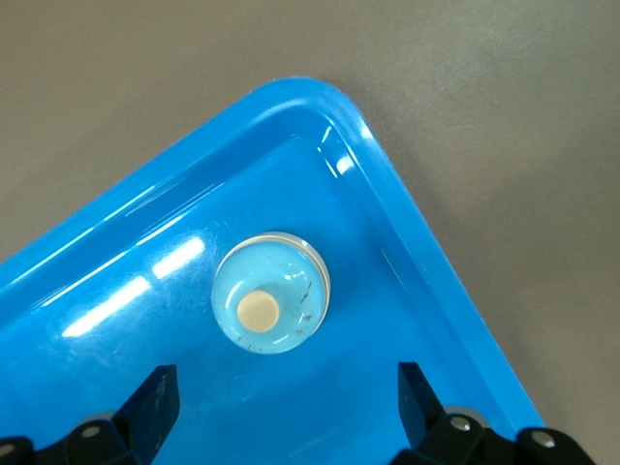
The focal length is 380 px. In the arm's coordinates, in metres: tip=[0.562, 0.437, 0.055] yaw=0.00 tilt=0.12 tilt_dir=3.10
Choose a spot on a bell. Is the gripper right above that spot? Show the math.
Bell: pixel (271, 294)
Spot straight below the gripper: (295, 348)
Error right in the picture: about -0.010 m
Error up in the picture: about 0.030 m
Picture right, in the arm's axes = (cos(yaw), sin(yaw)) = (cos(0.00), sin(0.00)) = (1.000, 0.000)
Picture up, in the arm's axes = (-sin(yaw), cos(yaw)) = (0.000, 1.000)
Move = error right * picture right + error up * picture up = -0.010 * (1.000, 0.000) + 0.030 * (0.000, 1.000) = (-0.010, 0.030) m
Goal = tip + move = (0.562, 0.437) + (-0.010, 0.030) = (0.552, 0.467) m
Distance to move = sqrt((-0.010)^2 + 0.030^2) = 0.032 m
Lined up (within 0.02 m)? 0.032 >= 0.02, so no
